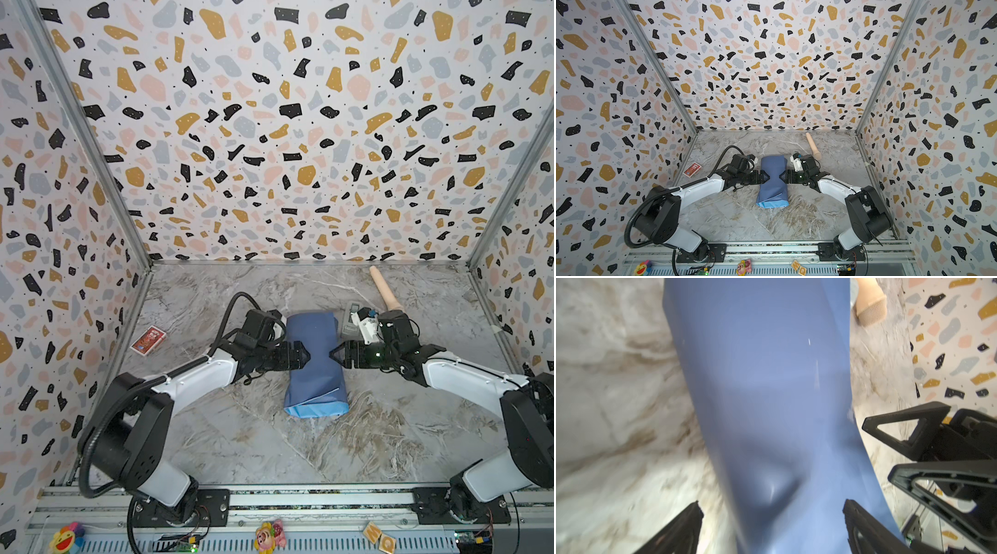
### From fingertips to the paper at [766, 385], what's the distance?
Options: 7.4 centimetres | 13.7 centimetres
7.4 centimetres

### You're looking through the wrist camera. How would you move to aim straight at the beige wooden handle at [871, 309]?
Options: left 18.4 centimetres; up 13.6 centimetres | left 18.4 centimetres; down 13.6 centimetres | right 18.4 centimetres; down 13.6 centimetres | right 18.4 centimetres; up 13.6 centimetres
right 18.4 centimetres; up 13.6 centimetres

### Moving forward 40 centimetres along where it's aimed, does the hand stay short of the beige wooden handle at [871, 309]?
Options: Yes | No
No

